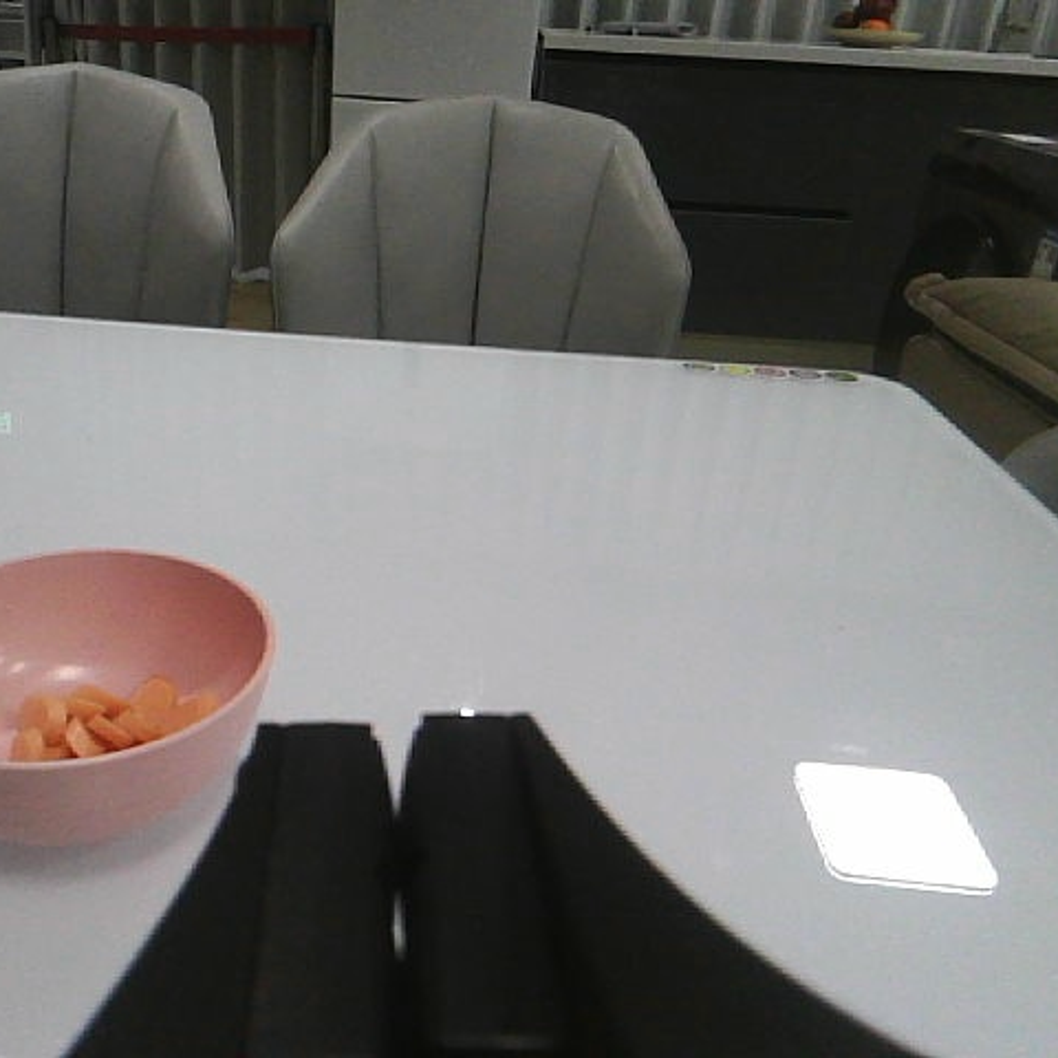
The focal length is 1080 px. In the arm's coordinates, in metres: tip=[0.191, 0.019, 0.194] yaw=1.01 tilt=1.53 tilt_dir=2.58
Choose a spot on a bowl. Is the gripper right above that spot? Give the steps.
Bowl: pixel (7, 633)
Spot straight below the gripper: (398, 801)
Gap right in the image ~ -0.143 m
Gap up in the image ~ 0.263 m
Image right, in the arm's axes = (cos(yaw), sin(yaw)) = (cos(1.01), sin(1.01)) = (0.532, 0.847)
Image up, in the arm's axes = (-sin(yaw), cos(yaw)) = (-0.847, 0.532)
Move = gap right * image right + gap up * image up = -0.143 * (0.532, 0.847) + 0.263 * (-0.847, 0.532) = (-0.299, 0.019) m
Target = tip + move = (0.191, 0.019) + (-0.299, 0.019) = (-0.108, 0.038) m
Length of the move = sqrt((-0.299)**2 + 0.019**2) = 0.300 m
Lined up (within 0.02 m)? 0.300 >= 0.02, so no
